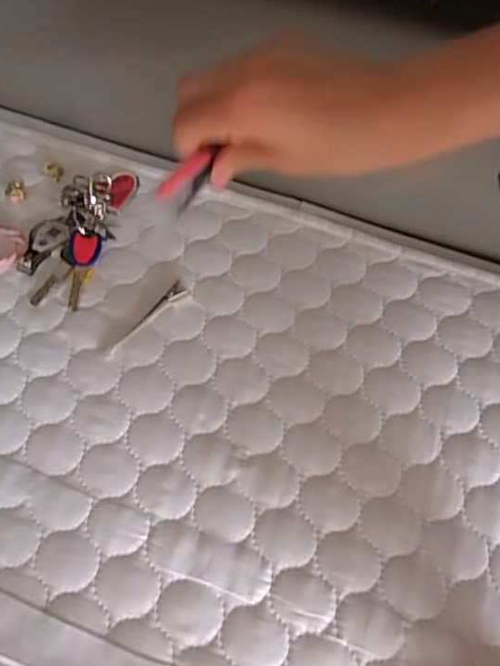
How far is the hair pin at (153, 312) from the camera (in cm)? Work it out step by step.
Edge pixels: (107, 353), (187, 286)
True span: about 8.4 cm
Span in pixels = sqrt((187 - 107)^2 + (353 - 286)^2) = 104 px
Focal length: about 580 px
Distance from the camera = focal length * true span / span in pixels = 580 * 8.4 / 104 = 46.8 cm
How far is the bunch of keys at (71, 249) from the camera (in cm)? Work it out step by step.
Edge pixels: (103, 173), (35, 306)
True span: about 13.0 cm
Span in pixels = sqrt((103 - 35)^2 + (306 - 173)^2) = 149 px
Distance from the camera = focal length * true span / span in pixels = 580 * 13.0 / 149 = 50.6 cm
